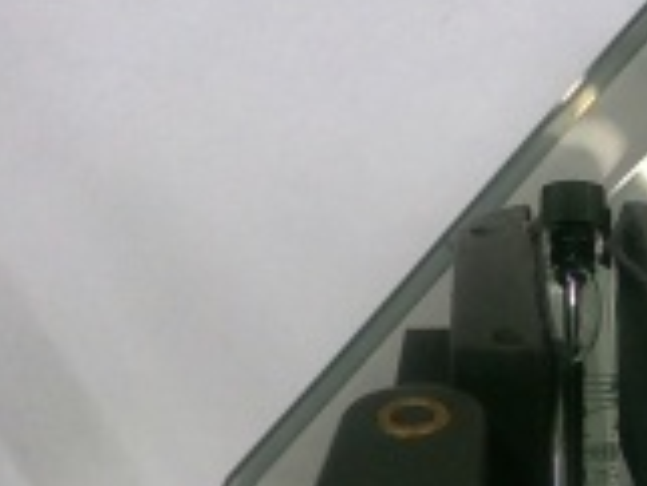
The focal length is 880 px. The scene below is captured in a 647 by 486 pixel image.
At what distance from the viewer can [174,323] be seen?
0.239 meters

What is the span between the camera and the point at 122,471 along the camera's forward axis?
0.770 feet

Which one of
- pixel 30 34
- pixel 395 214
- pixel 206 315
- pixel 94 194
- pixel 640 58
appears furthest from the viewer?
pixel 30 34

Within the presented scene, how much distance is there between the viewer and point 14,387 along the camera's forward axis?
0.260 meters

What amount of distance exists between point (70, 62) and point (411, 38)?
111 millimetres

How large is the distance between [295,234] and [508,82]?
66 mm

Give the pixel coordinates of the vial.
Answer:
(584, 423)

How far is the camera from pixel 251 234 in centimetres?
23.5

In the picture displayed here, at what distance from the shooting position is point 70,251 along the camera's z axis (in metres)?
0.263

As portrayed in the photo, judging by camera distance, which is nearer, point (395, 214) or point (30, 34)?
point (395, 214)

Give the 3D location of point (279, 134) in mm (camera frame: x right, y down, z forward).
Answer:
(-10, -28, 238)

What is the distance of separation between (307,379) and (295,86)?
7.8 centimetres

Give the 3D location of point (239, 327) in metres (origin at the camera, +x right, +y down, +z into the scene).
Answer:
(-0.020, 0.022, 0.229)

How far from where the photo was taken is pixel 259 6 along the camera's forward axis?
25.3cm

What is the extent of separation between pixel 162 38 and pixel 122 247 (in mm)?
61

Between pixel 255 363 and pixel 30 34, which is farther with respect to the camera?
pixel 30 34

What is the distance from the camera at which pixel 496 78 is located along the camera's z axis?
211mm

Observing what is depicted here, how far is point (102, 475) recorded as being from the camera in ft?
0.779
